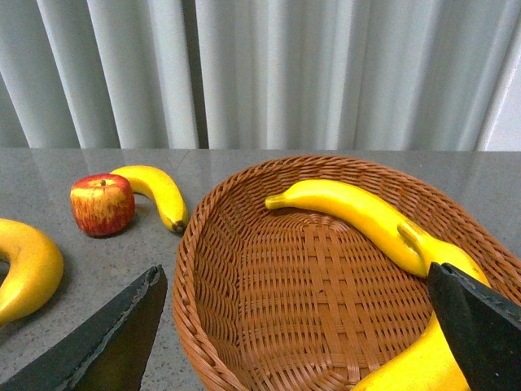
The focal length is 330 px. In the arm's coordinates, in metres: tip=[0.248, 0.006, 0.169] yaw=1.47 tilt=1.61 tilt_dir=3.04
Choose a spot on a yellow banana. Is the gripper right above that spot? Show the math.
Yellow banana: at (426, 366)
Where the gripper would land: below the image
Error right in the image ≈ 0.082 m
Error up in the image ≈ 0.038 m
Image right, in the arm's axes = (cos(yaw), sin(yaw)) = (cos(1.47), sin(1.47)) = (0.101, 0.995)
Image up, in the arm's axes = (-sin(yaw), cos(yaw)) = (-0.995, 0.101)
Move = error right × image right + error up × image up = 0.082 × (0.101, 0.995) + 0.038 × (-0.995, 0.101) = (-0.030, 0.085) m
Goal = tip + move = (0.248, 0.006) + (-0.030, 0.085) = (0.218, 0.091) m
Length of the move = √((-0.030)² + 0.085²) = 0.090 m
Lined up (within 0.02 m)? 0.090 ≥ 0.02, so no
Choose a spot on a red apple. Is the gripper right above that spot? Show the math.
Red apple: at (102, 197)
Where the gripper would land: below the image
Error right in the image ≈ -0.188 m
Error up in the image ≈ 0.236 m
Image right, in the arm's axes = (cos(yaw), sin(yaw)) = (cos(1.47), sin(1.47)) = (0.101, 0.995)
Image up, in the arm's axes = (-sin(yaw), cos(yaw)) = (-0.995, 0.101)
Move = error right × image right + error up × image up = -0.188 × (0.101, 0.995) + 0.236 × (-0.995, 0.101) = (-0.254, -0.163) m
Goal = tip + move = (0.248, 0.006) + (-0.254, -0.163) = (-0.006, -0.157) m
Length of the move = √((-0.254)² + (-0.163)²) = 0.302 m
Lined up (within 0.02 m)? 0.302 ≥ 0.02, so no
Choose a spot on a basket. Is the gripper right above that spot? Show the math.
Basket: at (290, 301)
Where the gripper would land: below the image
Error right in the image ≈ 0.012 m
Error up in the image ≈ 0.128 m
Image right, in the arm's axes = (cos(yaw), sin(yaw)) = (cos(1.47), sin(1.47)) = (0.101, 0.995)
Image up, in the arm's axes = (-sin(yaw), cos(yaw)) = (-0.995, 0.101)
Move = error right × image right + error up × image up = 0.012 × (0.101, 0.995) + 0.128 × (-0.995, 0.101) = (-0.126, 0.025) m
Goal = tip + move = (0.248, 0.006) + (-0.126, 0.025) = (0.122, 0.031) m
Length of the move = √((-0.126)² + 0.025²) = 0.128 m
Lined up (within 0.02 m)? 0.128 ≥ 0.02, so no
